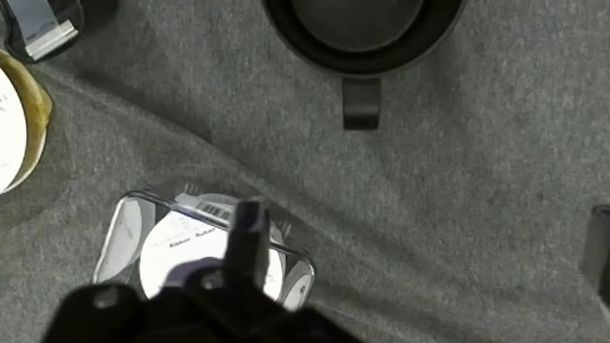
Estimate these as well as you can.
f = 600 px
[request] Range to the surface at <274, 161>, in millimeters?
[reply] 353 mm
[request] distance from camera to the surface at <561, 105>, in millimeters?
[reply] 333 mm
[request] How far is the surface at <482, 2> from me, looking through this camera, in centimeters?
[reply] 32.2 cm
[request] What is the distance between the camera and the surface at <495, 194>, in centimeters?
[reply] 34.8 cm
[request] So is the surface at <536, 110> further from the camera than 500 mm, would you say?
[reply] nope
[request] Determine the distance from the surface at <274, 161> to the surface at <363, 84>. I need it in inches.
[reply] 4.7 in
